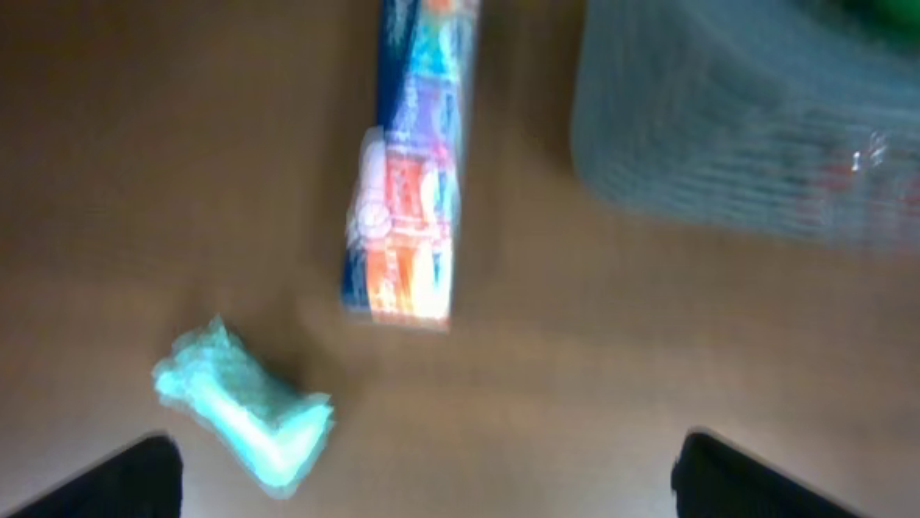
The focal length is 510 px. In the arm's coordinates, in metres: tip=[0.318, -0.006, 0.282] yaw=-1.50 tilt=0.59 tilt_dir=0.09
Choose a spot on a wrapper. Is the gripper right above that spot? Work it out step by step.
Wrapper: pixel (403, 228)
Where the gripper would land: (449, 378)
Error right in the image ~ -0.031 m
Error up in the image ~ 0.102 m
Image right, in the arm's axes = (cos(yaw), sin(yaw)) = (cos(-1.50), sin(-1.50)) = (0.071, -0.997)
Image up, in the arm's axes = (-sin(yaw), cos(yaw)) = (0.997, 0.071)
Move = error right * image right + error up * image up = -0.031 * (0.071, -0.997) + 0.102 * (0.997, 0.071) = (0.099, 0.038) m
Target = tip + move = (0.318, -0.006) + (0.099, 0.038) = (0.417, 0.032) m
Length of the move = sqrt(0.099**2 + 0.038**2) = 0.106 m
Lined up (within 0.02 m)? 0.106 >= 0.02, so no
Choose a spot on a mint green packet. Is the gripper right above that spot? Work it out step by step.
Mint green packet: pixel (270, 422)
Where the gripper would land: (449, 378)
Error right in the image ~ -0.119 m
Error up in the image ~ -0.027 m
Image right, in the arm's axes = (cos(yaw), sin(yaw)) = (cos(-1.50), sin(-1.50)) = (0.071, -0.997)
Image up, in the arm's axes = (-sin(yaw), cos(yaw)) = (0.997, 0.071)
Move = error right * image right + error up * image up = -0.119 * (0.071, -0.997) + (-0.027) * (0.997, 0.071) = (-0.035, 0.117) m
Target = tip + move = (0.318, -0.006) + (-0.035, 0.117) = (0.283, 0.111) m
Length of the move = sqrt((-0.035)**2 + 0.117**2) = 0.122 m
Lined up (within 0.02 m)? 0.122 >= 0.02, so no
